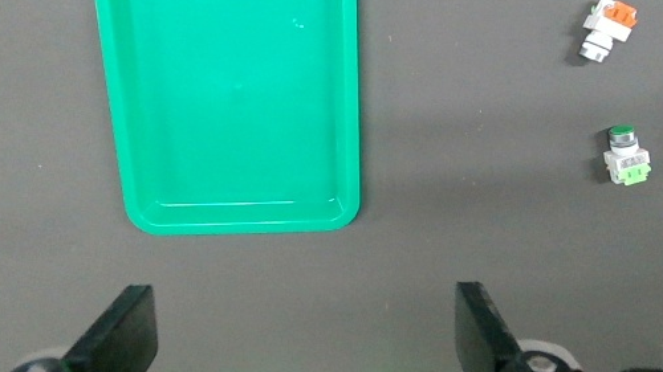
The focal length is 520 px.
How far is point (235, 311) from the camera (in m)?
0.643
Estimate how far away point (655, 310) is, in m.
0.650
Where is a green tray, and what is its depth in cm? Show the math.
Location: (230, 78)
Opposite edges: (107, 82), (359, 75)
Size in pixels = √((359 − 107)² + (82 − 75)²) = 252 px
Real size ≈ 26.5 cm
Depth = focal length × real size ÷ size in pixels = 520 × 26.5 ÷ 252 = 54.7 cm
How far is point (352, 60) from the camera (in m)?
0.535
